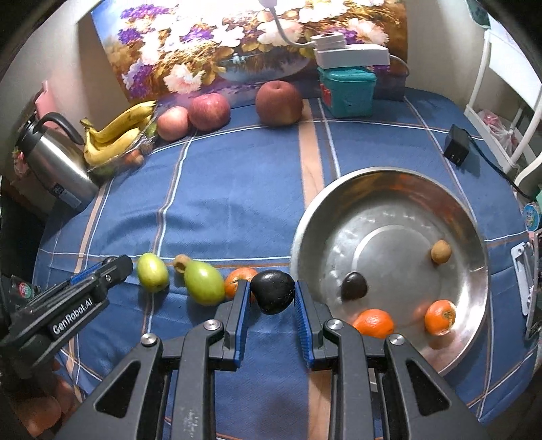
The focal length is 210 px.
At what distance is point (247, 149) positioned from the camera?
0.937ft

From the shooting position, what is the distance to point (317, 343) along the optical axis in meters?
0.071

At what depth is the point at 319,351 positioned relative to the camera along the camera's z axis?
0.068 meters

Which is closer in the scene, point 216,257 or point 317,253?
point 317,253

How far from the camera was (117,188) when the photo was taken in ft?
1.075

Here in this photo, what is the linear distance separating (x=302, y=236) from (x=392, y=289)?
0.109m

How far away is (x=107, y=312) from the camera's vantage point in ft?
0.726

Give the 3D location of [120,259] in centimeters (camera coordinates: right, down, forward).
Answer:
(-11.7, 2.1, 13.1)

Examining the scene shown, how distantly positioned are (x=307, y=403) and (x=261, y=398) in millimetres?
44

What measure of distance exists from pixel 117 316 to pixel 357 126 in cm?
45.5

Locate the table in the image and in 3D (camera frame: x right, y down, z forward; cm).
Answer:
(237, 196), at (-4.0, -4.5, 25.1)

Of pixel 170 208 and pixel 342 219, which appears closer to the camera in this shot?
pixel 342 219

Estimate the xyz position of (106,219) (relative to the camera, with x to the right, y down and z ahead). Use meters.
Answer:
(-0.303, -0.024, 0.298)

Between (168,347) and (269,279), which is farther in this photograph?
(269,279)

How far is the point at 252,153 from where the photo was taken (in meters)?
0.280

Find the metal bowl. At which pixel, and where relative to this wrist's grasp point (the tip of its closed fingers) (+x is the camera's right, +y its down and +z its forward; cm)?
[390,176], offset (13.4, -10.0, 7.1)

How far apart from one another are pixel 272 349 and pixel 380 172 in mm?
217

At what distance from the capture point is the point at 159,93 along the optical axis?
312 millimetres

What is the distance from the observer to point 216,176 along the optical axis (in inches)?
10.85
